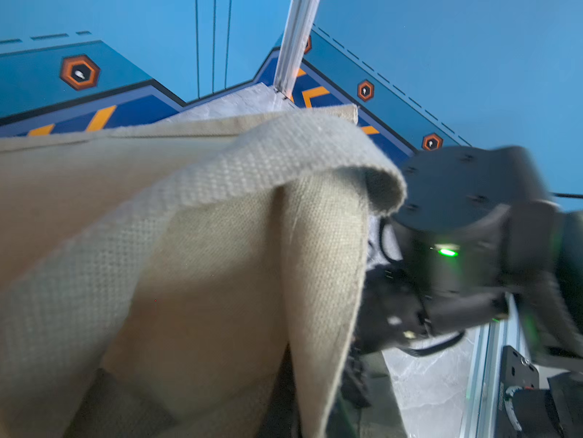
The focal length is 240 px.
Prompt: What distance separates point (394, 83) from the camera? [cm] Digits only.
Response: 54

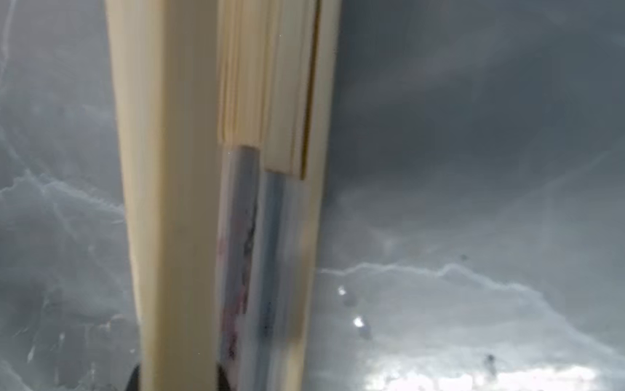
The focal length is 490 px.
Prompt: What distance separates point (612, 363) from the camera? [cm] Digits only.
Response: 11

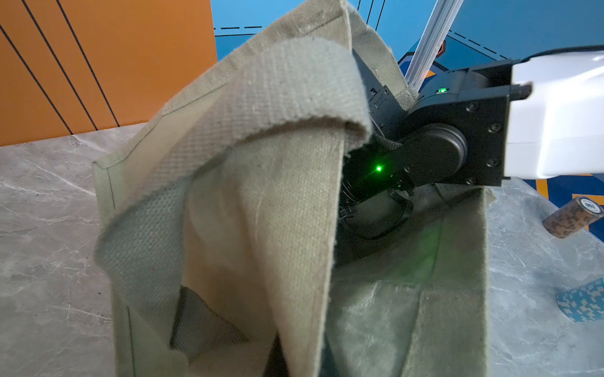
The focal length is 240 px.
Prompt: What distance separates point (70, 1) from the camera? [cm] Digits only.
Response: 33

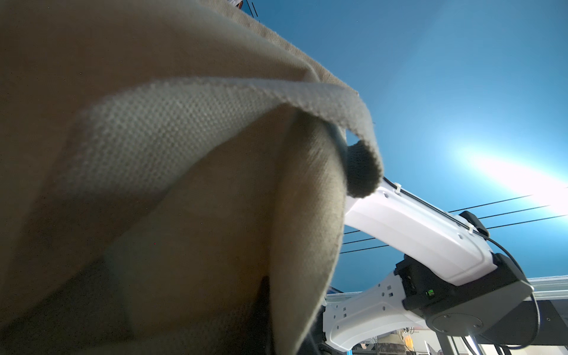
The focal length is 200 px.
Prompt: What distance separates point (408, 21) from the camera? [cm] Digits only.
Response: 45

